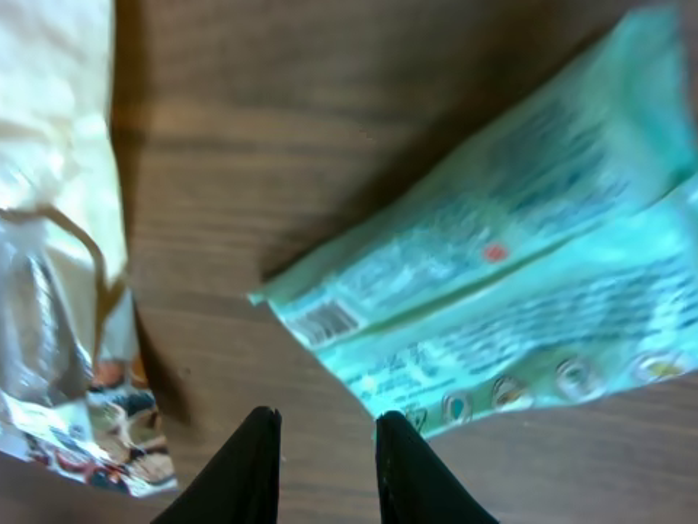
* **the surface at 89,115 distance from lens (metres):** 0.12
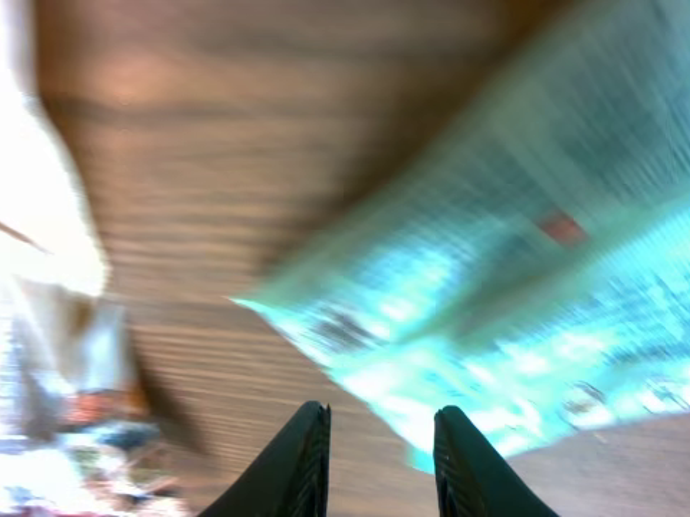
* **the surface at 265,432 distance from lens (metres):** 0.18
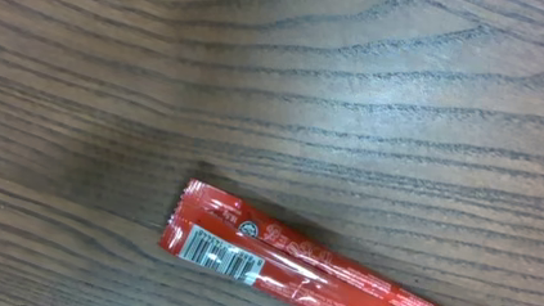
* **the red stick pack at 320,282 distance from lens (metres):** 0.17
